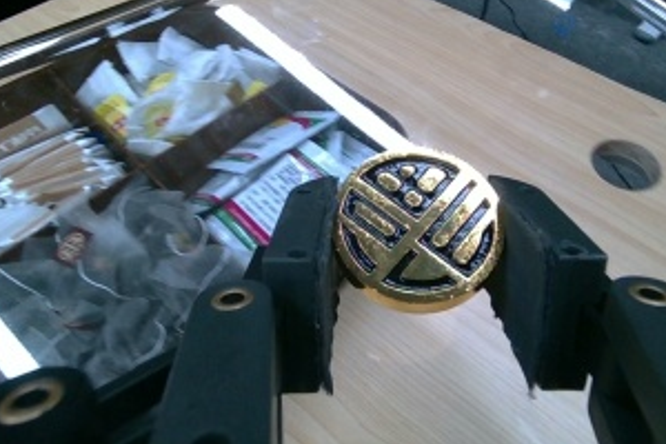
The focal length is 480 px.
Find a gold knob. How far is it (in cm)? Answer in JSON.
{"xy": [418, 229], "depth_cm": 9.0}
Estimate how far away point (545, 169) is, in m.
0.357
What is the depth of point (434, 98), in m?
0.405
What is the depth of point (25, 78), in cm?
33.3
